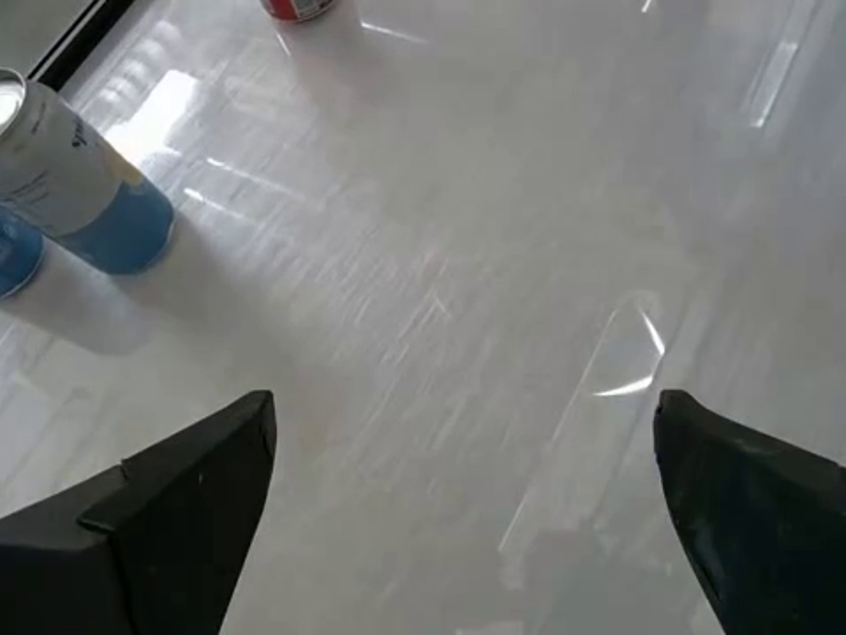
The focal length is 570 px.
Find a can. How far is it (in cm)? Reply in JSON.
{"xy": [16, 143], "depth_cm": 27.4}
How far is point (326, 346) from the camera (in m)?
0.325
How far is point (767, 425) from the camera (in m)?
0.259
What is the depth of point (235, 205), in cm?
38.0
